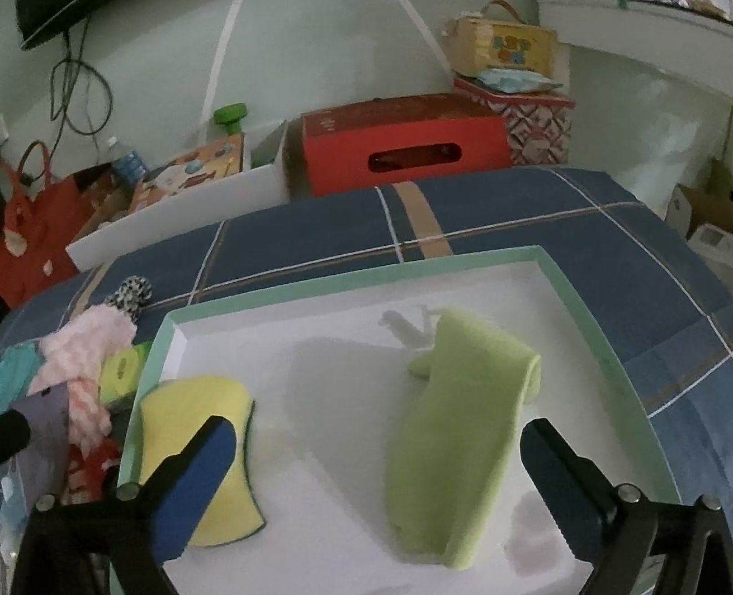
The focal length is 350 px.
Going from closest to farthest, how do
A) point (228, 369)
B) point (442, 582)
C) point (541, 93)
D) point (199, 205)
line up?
point (442, 582) → point (228, 369) → point (199, 205) → point (541, 93)

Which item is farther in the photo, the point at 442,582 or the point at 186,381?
the point at 186,381

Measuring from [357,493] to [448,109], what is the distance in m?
0.599

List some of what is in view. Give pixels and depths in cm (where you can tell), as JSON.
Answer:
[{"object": "folded green cloth", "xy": [453, 417], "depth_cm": 14.4}, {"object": "yellow sponge", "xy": [201, 417]}]

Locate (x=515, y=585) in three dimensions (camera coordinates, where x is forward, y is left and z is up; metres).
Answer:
(0.109, -0.071, -0.136)

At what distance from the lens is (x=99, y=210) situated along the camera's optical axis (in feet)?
1.771

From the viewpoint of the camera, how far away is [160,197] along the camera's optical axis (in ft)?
1.642

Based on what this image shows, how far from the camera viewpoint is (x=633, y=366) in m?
0.179

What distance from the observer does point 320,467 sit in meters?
0.172

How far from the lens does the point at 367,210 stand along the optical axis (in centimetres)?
37.2

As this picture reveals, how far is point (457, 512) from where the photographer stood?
124mm

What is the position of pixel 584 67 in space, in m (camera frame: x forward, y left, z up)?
(0.627, -0.571, 0.628)

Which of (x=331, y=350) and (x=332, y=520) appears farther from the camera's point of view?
(x=331, y=350)

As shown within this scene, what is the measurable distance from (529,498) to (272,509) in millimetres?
137

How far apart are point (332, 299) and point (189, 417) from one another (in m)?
0.131

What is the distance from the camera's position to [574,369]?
0.607 feet

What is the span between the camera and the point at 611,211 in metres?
0.312

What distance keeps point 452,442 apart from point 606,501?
0.089 meters
